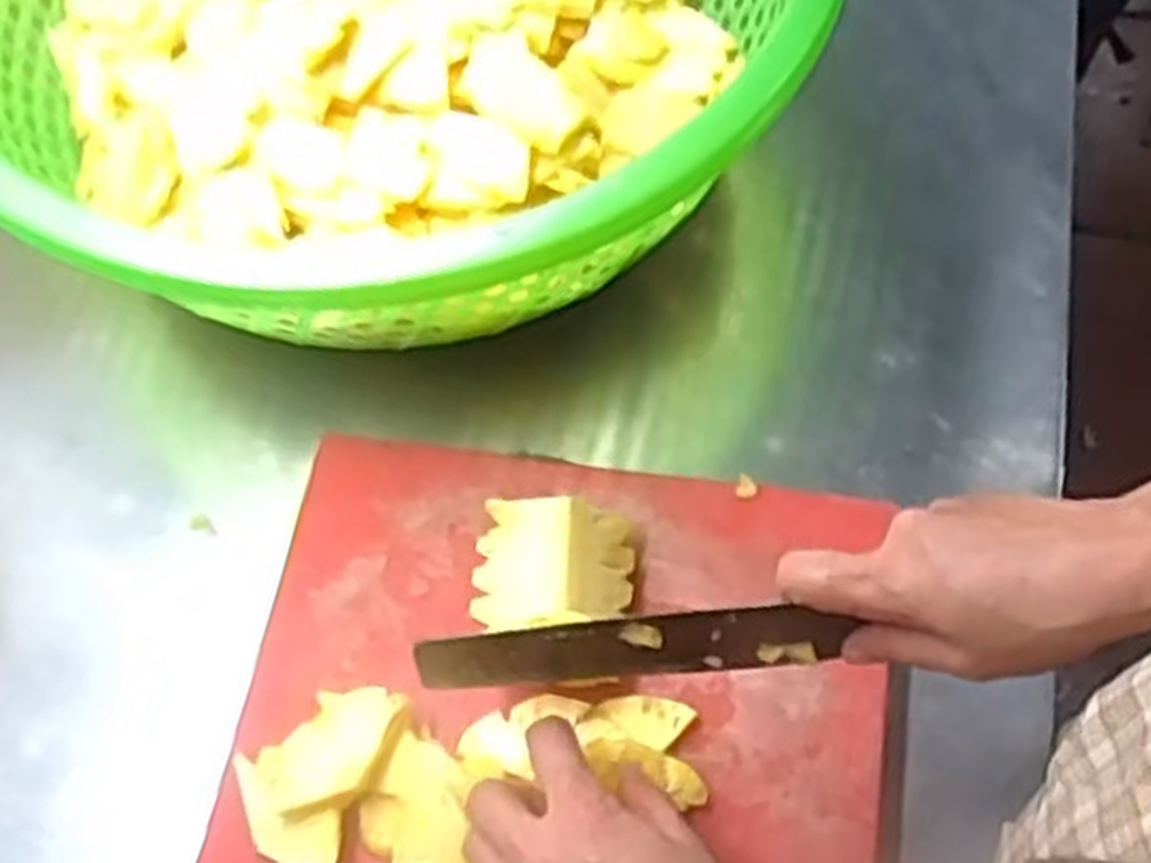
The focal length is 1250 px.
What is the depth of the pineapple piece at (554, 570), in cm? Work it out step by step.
Opposite edges: (475, 563), (638, 562)
Actual size ≈ 7.8 cm
Size in pixels = √((638 − 475)² + (563 − 562)²) = 163 px
Depth = focal length × actual size / size in pixels = 1250 × 7.8 / 163 = 59.8 cm
